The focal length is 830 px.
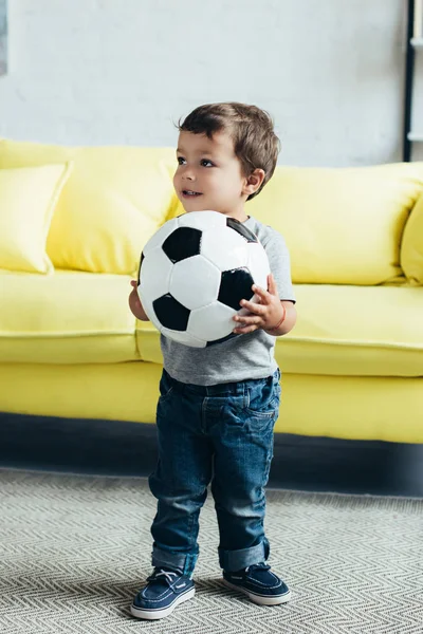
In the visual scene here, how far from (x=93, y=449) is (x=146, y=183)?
2.66 ft

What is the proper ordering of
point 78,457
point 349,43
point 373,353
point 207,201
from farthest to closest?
point 349,43 > point 78,457 > point 373,353 > point 207,201

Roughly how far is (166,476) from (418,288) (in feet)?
3.34

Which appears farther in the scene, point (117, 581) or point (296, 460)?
point (296, 460)

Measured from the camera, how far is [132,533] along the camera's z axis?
1640 mm

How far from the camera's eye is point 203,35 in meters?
3.20

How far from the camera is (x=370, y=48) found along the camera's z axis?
3107 mm

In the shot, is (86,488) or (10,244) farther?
(10,244)

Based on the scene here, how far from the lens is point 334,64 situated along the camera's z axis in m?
3.13

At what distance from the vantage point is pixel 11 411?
204 cm

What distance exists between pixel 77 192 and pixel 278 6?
4.08 feet

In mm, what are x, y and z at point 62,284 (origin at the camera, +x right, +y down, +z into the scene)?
(-364, -79, 2035)

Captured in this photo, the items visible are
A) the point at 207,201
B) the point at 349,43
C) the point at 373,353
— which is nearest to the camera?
the point at 207,201

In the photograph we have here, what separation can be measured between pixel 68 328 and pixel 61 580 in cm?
65

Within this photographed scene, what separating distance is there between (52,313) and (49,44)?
175 cm

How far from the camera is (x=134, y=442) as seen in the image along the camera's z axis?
231cm

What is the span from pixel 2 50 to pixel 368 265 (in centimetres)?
186

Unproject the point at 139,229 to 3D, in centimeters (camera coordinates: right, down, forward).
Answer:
(-21, -25, 241)

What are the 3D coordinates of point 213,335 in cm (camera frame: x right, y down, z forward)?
(0, 3, 122)

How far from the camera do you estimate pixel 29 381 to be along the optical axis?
200 cm

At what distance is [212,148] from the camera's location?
1270 mm

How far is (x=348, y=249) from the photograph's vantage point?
2250 millimetres

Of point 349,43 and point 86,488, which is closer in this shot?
point 86,488
